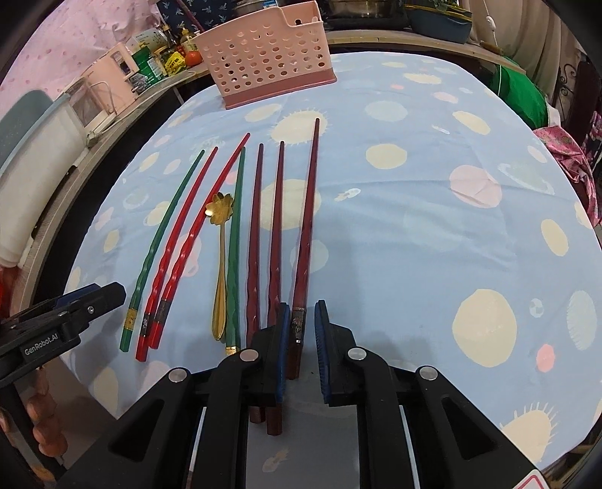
* **depth at the gold flower spoon @ (219, 206):** 183mm
* **nearer to lens (pixel (387, 117) / pixel (418, 141)):** pixel (418, 141)
* **pixel (432, 133) distance from lens:** 179mm
* **measured depth of pixel (446, 240):** 129mm
